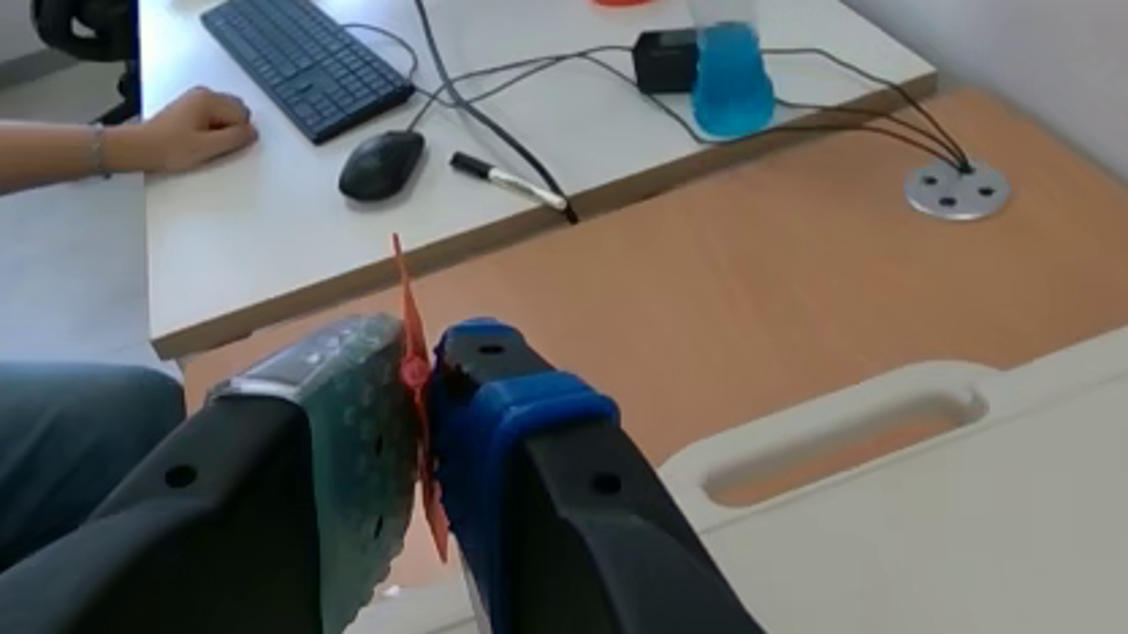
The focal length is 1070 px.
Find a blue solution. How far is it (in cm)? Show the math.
Pixel: (733, 90)
Endpoints: (734, 25), (734, 136)
Apparent size = 136 - 25 = 111 px
Actual size ~ 9.0 cm
Depth = focal length * actual size / apparent size = 1070 * 9.0 / 111 = 86.8 cm
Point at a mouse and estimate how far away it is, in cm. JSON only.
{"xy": [378, 172], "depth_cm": 92.2}
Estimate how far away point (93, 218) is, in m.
2.459
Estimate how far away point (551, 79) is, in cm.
101.4
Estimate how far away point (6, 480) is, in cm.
105.2
